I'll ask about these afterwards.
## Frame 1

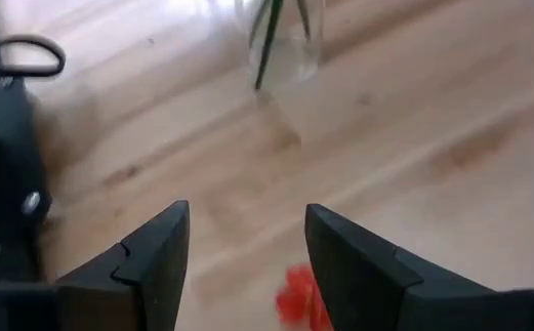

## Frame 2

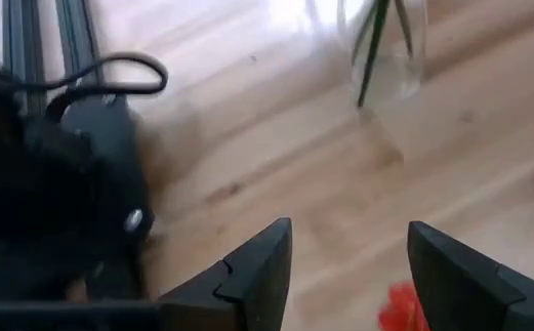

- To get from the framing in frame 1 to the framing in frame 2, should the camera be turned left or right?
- Left.
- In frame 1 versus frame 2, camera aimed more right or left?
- Right.
